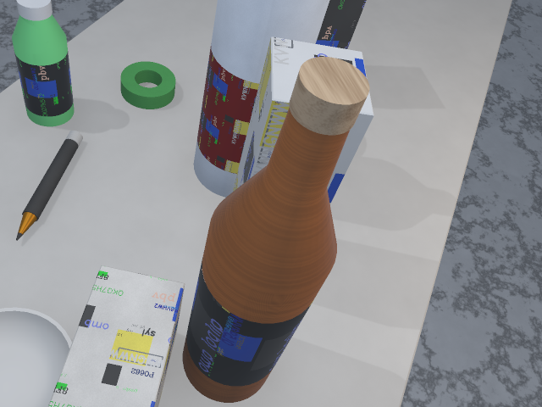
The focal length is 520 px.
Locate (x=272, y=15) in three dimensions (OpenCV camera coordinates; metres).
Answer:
(0.001, -0.138, 0.388)

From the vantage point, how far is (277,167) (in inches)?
9.74

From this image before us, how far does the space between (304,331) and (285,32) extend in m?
0.259

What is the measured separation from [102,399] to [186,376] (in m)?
0.116

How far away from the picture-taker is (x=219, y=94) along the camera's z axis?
46.1 cm

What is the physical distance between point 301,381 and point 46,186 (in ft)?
0.982

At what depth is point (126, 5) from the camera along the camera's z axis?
2.383 ft

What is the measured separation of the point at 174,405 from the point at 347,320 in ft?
0.581

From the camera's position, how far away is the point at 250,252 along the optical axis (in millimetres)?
273

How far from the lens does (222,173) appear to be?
0.528 metres

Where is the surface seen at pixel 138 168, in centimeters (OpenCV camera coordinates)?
(-14.1, -3.8, 55.3)

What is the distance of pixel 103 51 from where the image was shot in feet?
2.156

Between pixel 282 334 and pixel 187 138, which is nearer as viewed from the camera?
pixel 282 334

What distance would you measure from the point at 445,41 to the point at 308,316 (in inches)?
21.83

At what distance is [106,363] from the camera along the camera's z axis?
33.6cm

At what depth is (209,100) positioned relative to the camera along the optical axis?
479mm

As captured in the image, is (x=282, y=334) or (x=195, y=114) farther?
(x=195, y=114)

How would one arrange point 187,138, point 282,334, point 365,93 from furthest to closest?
1. point 187,138
2. point 282,334
3. point 365,93

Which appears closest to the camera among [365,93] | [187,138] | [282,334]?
[365,93]

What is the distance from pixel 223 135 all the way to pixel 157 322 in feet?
0.651

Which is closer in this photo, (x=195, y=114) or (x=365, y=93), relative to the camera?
(x=365, y=93)

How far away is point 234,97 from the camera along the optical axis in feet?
1.487

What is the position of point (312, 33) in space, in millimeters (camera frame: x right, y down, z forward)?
(33, -134, 418)
